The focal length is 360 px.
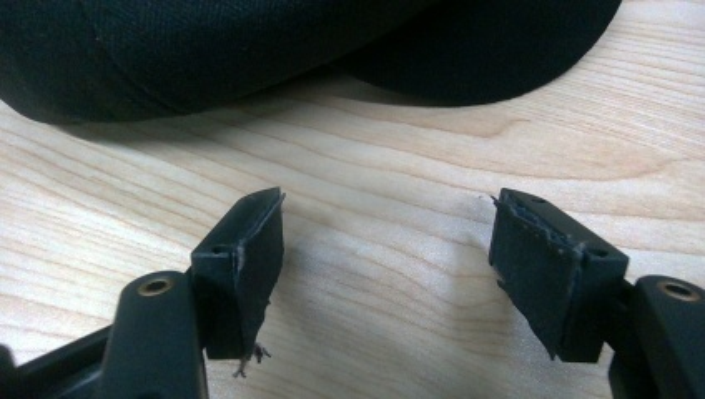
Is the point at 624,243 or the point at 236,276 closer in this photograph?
the point at 236,276

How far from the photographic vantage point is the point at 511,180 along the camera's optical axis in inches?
4.86

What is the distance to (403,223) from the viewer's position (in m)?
0.116

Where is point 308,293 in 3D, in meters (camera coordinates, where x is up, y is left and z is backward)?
(-0.028, 0.013, -0.105)

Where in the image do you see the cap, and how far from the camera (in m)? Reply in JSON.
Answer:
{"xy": [250, 50], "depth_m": 0.091}

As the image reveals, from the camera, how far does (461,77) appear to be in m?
0.137

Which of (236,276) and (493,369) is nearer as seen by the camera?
(236,276)

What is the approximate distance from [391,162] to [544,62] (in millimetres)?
76

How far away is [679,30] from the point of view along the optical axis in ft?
0.523

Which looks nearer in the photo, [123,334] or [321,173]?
[123,334]

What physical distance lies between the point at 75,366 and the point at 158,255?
5.6cm

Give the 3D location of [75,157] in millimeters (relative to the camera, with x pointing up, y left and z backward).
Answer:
(15, 99, -129)

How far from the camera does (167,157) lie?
0.129 metres

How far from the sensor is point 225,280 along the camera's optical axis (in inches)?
2.59

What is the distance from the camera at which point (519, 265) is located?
8.1 centimetres

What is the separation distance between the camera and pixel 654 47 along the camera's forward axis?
0.155 m

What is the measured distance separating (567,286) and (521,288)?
15mm

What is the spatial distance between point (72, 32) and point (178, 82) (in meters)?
0.024
